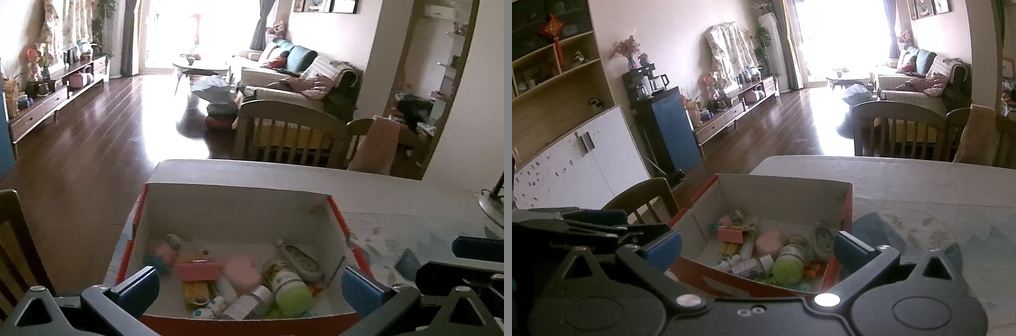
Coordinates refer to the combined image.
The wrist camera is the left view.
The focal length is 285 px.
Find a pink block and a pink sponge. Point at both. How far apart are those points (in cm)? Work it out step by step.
Pink block: pixel (199, 271), depth ~ 34.9 cm
Pink sponge: pixel (240, 274), depth ~ 38.8 cm
Offset in the image plane ~ 5.2 cm
Depth offset = 38.8 - 34.9 = 3.9 cm
Total distance = sqrt(offset in the image plane**2 + depth offset**2) = sqrt(5.2**2 + 3.9**2) = 6.5 cm
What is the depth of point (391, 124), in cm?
116.0
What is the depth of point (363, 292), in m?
0.111
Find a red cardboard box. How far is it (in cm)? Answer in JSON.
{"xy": [253, 322], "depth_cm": 24.1}
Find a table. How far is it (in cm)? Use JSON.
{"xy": [405, 191], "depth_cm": 72.5}
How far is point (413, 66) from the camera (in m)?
4.138
